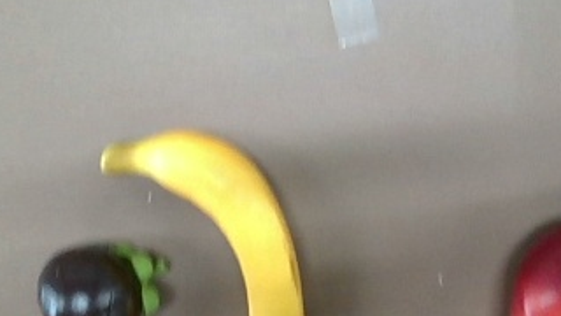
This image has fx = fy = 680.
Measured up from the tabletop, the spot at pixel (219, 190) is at 3.4 centimetres.
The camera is 40.3 centimetres above the tabletop.
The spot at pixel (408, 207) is 0.0 centimetres above the tabletop.
